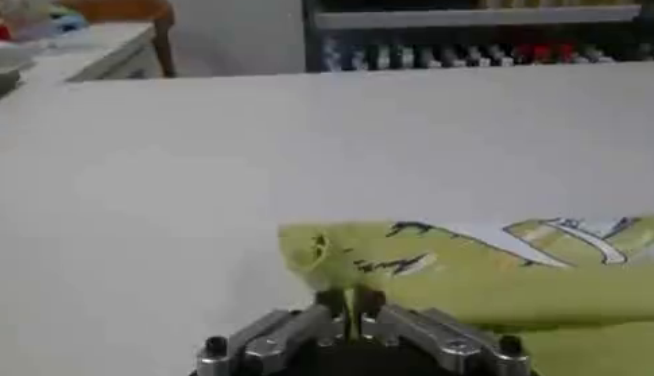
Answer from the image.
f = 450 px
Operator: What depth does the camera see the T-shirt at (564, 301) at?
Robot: roughly 23.7 cm
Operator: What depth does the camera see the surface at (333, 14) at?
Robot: roughly 122.4 cm
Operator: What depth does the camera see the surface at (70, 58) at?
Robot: roughly 71.9 cm
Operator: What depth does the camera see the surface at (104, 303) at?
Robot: roughly 25.3 cm
